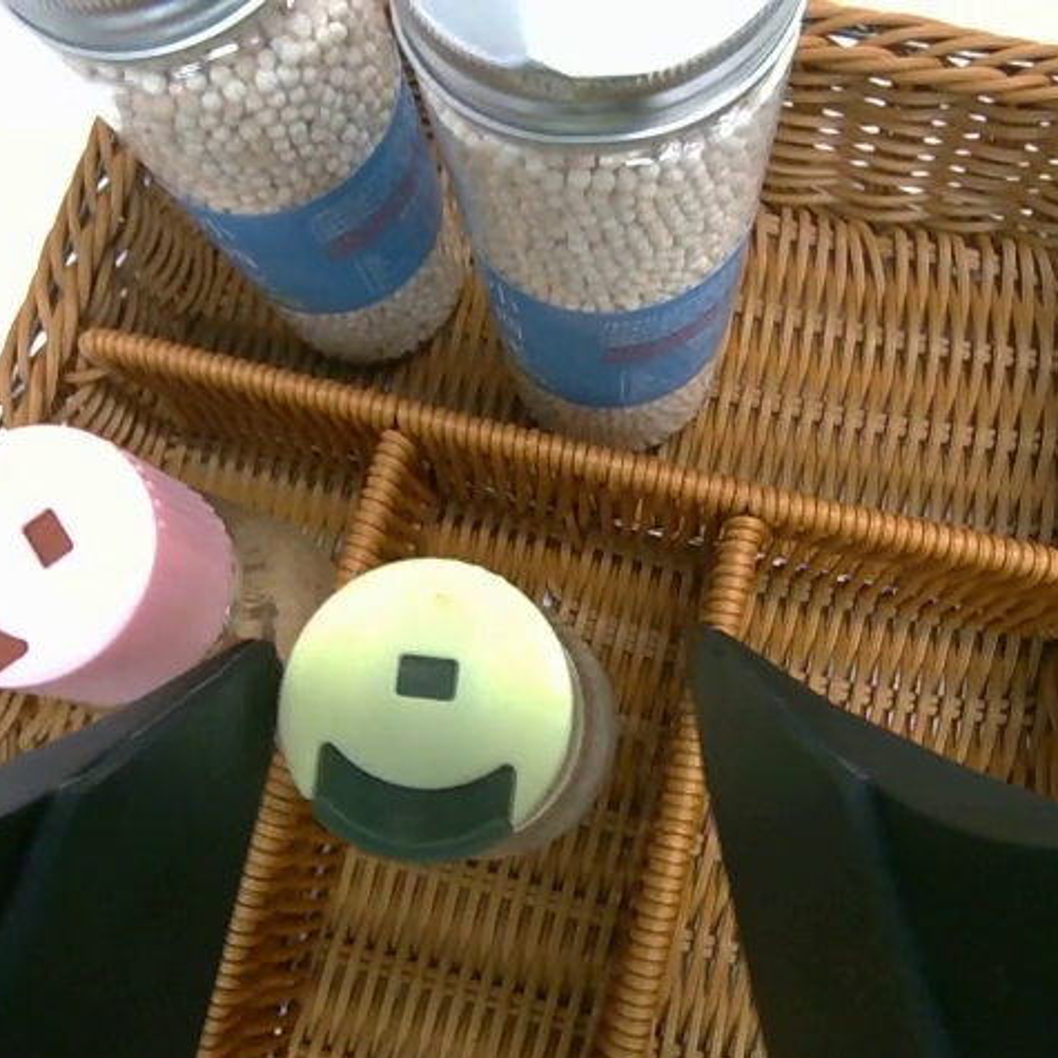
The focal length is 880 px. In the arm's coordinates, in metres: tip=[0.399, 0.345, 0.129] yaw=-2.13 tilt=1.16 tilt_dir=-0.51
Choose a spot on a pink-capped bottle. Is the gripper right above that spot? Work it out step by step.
Pink-capped bottle: pixel (70, 573)
Spot straight below the gripper: (482, 655)
Error right in the picture: about -0.069 m
Error up in the picture: about 0.014 m
Picture right, in the arm's axes = (cos(yaw), sin(yaw)) = (cos(-2.13), sin(-2.13)) = (-0.531, -0.848)
Picture up, in the arm's axes = (-sin(yaw), cos(yaw)) = (0.848, -0.531)
Move = error right * picture right + error up * picture up = -0.069 * (-0.531, -0.848) + 0.014 * (0.848, -0.531) = (0.049, 0.051) m
Goal = tip + move = (0.399, 0.345) + (0.049, 0.051) = (0.448, 0.396) m
Length of the move = sqrt(0.049^2 + 0.051^2) = 0.071 m
Lined up (within 0.02 m)? 0.071 >= 0.02, so no
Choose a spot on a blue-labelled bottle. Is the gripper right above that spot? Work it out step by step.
Blue-labelled bottle: pixel (268, 110)
Spot straight below the gripper: (482, 655)
Error right in the picture: about -0.035 m
Error up in the picture: about 0.094 m
Picture right, in the arm's axes = (cos(yaw), sin(yaw)) = (cos(-2.13), sin(-2.13)) = (-0.531, -0.848)
Picture up, in the arm's axes = (-sin(yaw), cos(yaw)) = (0.848, -0.531)
Move = error right * picture right + error up * picture up = -0.035 * (-0.531, -0.848) + 0.094 * (0.848, -0.531) = (0.098, -0.020) m
Goal = tip + move = (0.399, 0.345) + (0.098, -0.020) = (0.497, 0.325) m
Length of the move = sqrt(0.098^2 + (-0.020)^2) = 0.100 m
Lined up (within 0.02 m)? 0.100 >= 0.02, so no
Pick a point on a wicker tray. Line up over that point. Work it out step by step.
Wicker tray: pixel (941, 484)
Spot straight below the gripper: (482, 655)
Error right in the picture: about 0.114 m
Error up in the picture: about 0.059 m
Picture right, in the arm's axes = (cos(yaw), sin(yaw)) = (cos(-2.13), sin(-2.13)) = (-0.531, -0.848)
Picture up, in the arm's axes = (-sin(yaw), cos(yaw)) = (0.848, -0.531)
Move = error right * picture right + error up * picture up = 0.114 * (-0.531, -0.848) + 0.059 * (0.848, -0.531) = (-0.011, -0.128) m
Goal = tip + move = (0.399, 0.345) + (-0.011, -0.128) = (0.388, 0.217) m
Length of the move = sqrt((-0.011)^2 + (-0.128)^2) = 0.128 m
Lined up to begin with (within 0.02 m)? 0.128 >= 0.02, so no
